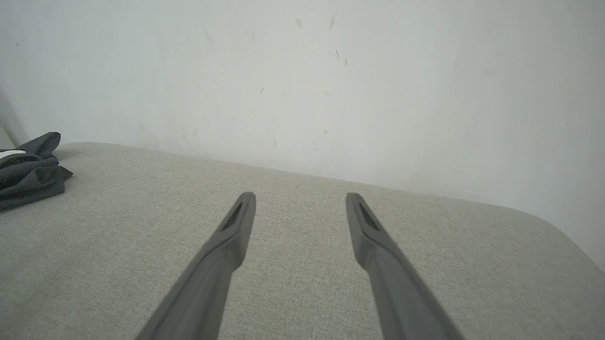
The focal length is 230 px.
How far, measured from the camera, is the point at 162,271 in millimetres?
239

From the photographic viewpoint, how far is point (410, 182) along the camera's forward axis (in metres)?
0.559

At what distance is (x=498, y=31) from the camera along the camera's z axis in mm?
378

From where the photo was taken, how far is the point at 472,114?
453mm

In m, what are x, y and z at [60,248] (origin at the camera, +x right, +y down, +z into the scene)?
(-0.283, 0.071, 0.256)

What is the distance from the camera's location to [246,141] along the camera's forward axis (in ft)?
2.011

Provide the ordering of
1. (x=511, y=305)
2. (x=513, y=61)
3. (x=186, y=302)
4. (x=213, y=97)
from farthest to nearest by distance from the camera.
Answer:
(x=213, y=97)
(x=513, y=61)
(x=511, y=305)
(x=186, y=302)

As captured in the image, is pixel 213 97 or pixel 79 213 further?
pixel 213 97

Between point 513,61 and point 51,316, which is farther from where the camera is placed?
point 513,61

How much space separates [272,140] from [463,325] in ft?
1.671

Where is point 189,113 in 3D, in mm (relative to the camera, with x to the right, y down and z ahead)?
(-303, -196, 611)

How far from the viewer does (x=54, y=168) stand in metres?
0.358

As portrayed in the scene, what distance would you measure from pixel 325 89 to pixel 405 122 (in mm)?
183

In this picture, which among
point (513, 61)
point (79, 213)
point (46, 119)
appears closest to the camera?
point (79, 213)

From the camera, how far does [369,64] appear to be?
17.80 inches

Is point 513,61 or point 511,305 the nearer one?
point 511,305

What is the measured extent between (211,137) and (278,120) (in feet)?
0.675

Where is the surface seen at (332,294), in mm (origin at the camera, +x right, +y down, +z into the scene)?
(29, 107, 230)

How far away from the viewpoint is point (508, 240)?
1.060 feet

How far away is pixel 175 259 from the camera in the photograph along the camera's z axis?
25.2 centimetres

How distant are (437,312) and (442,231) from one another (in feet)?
1.045

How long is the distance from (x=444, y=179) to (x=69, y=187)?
73.1 cm

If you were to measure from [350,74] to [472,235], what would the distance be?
1.187ft
